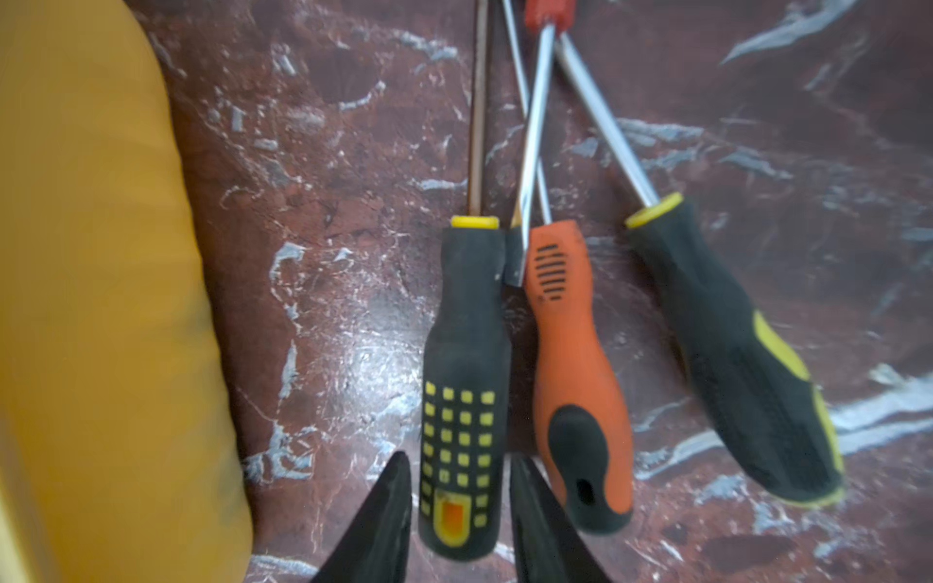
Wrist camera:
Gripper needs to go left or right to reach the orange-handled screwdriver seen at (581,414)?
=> From what I can see, right.
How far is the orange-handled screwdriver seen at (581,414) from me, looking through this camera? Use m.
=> Approximately 0.086 m.
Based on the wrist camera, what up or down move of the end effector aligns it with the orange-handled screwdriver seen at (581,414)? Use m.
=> Jog 0.021 m up.
